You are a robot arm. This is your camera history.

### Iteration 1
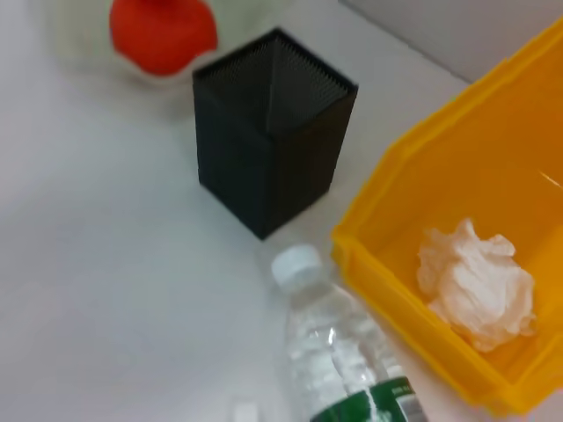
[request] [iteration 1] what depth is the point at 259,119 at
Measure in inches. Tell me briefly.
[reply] Estimated at 15.5 in.
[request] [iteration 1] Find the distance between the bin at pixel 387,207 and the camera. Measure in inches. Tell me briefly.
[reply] Roughly 12.5 in from the viewpoint.

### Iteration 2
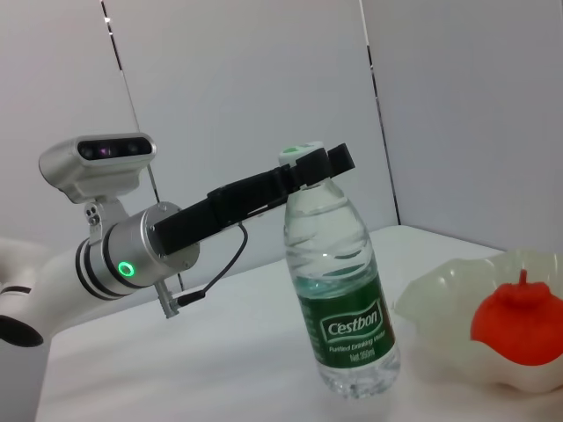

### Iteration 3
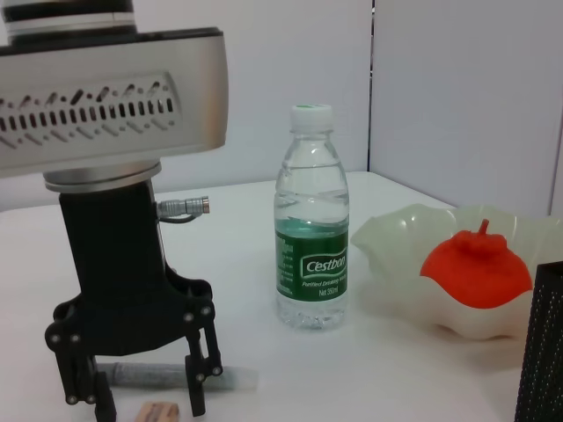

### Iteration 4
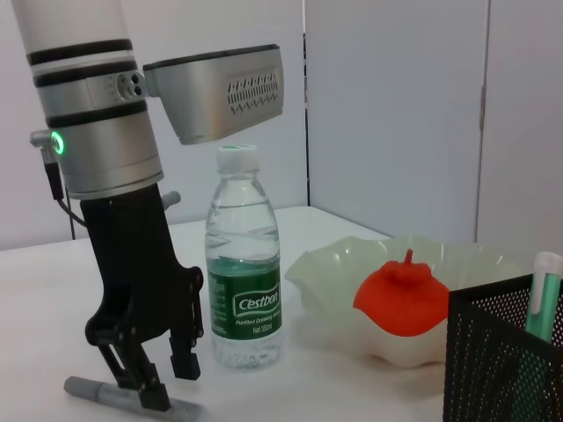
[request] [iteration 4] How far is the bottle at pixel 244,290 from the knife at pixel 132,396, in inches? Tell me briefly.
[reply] About 4.2 in apart.
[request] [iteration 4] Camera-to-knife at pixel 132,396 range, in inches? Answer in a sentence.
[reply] It's roughly 14.9 in from the lens.
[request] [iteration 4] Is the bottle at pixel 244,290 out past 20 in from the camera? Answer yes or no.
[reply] no
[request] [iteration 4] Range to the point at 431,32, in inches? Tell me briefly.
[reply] 24.8 in or so.
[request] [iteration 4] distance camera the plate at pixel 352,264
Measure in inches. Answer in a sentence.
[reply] Its depth is about 21.9 in.
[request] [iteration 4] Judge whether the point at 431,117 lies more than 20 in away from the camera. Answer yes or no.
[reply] yes
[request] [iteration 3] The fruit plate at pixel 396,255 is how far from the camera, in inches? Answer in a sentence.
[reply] I'd estimate 20.3 in.
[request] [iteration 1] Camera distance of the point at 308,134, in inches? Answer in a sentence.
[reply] It's about 12.2 in away.
